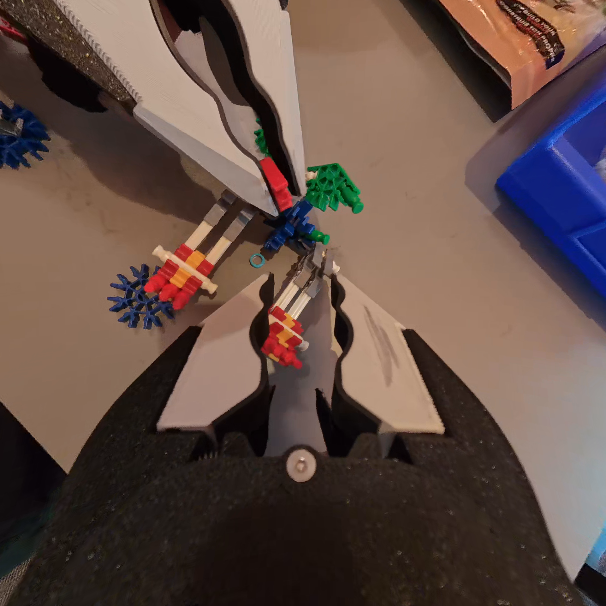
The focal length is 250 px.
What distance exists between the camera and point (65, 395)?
0.458 feet

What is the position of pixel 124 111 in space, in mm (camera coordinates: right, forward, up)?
(-115, 164, 123)

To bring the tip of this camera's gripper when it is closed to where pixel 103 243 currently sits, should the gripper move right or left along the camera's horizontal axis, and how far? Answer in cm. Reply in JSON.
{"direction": "left", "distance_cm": 12.0}

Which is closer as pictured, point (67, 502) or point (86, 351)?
point (67, 502)

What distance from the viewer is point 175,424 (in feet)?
0.205

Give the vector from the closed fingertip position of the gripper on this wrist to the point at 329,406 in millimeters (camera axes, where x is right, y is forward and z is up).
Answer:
(16, 9, -81)

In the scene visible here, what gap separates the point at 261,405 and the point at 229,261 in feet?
0.371

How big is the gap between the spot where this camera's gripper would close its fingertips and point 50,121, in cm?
18.3

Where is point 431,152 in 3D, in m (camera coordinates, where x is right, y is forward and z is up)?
(0.101, 0.199, 0.118)

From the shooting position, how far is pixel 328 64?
0.194 m

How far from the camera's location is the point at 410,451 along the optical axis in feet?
0.190

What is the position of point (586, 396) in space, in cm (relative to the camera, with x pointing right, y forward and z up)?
(21.4, 19.2, -7.1)

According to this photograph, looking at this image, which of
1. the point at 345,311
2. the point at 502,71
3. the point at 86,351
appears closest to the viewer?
the point at 345,311

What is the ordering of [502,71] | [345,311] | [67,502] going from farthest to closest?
[502,71]
[345,311]
[67,502]

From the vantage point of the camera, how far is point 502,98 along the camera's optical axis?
21.7cm

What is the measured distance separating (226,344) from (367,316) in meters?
0.054

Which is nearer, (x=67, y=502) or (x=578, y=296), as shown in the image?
(x=67, y=502)

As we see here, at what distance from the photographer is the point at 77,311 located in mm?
146

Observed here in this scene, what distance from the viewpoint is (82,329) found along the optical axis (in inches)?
5.71

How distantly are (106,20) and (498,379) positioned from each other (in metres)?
0.262

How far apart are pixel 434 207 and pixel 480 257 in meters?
0.052

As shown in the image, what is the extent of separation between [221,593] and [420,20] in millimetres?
348

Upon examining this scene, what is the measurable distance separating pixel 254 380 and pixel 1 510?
0.298 m

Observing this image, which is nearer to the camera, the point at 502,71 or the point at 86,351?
the point at 86,351

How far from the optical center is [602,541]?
226 mm

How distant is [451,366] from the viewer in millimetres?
178

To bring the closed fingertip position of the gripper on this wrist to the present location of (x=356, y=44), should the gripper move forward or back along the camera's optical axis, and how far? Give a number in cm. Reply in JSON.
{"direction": "forward", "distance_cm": 4.8}
